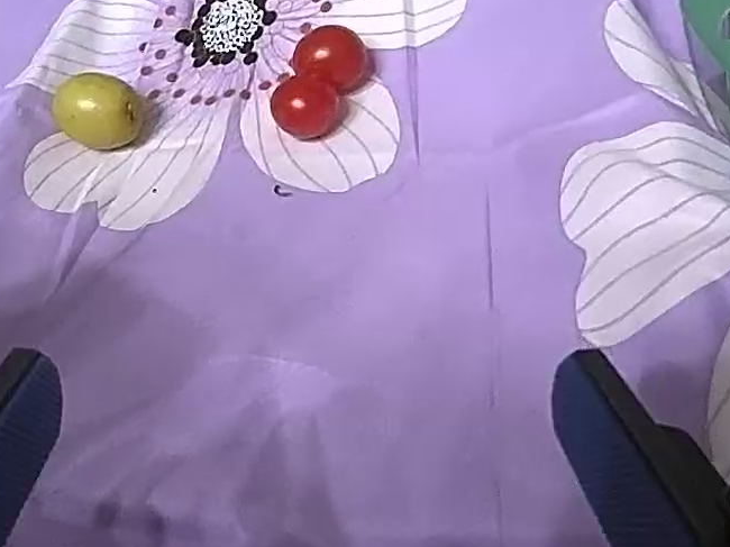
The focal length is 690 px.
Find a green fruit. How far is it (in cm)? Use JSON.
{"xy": [96, 109], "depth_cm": 29.9}
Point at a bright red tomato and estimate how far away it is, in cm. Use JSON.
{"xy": [301, 103], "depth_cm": 27.8}
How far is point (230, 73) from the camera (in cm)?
33.4
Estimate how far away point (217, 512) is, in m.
0.152
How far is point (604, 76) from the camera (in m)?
0.234
